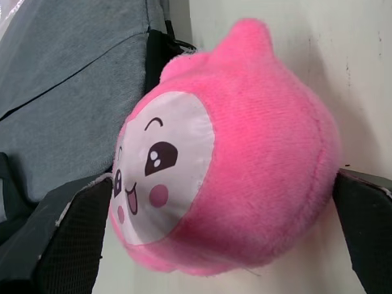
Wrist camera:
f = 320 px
Q: Which is closest to the camera between the plush at pixel 231,175 and pixel 76,24? Reply in plain English.
A: It's the plush at pixel 231,175.
Q: Which one is farther, camera-wise: pixel 102,163 or pixel 94,43? Reply in plain English.
A: I'd go with pixel 94,43.
Q: depth of pixel 280,223
Reply in plain English.
A: The camera is 82 mm from pixel 280,223.
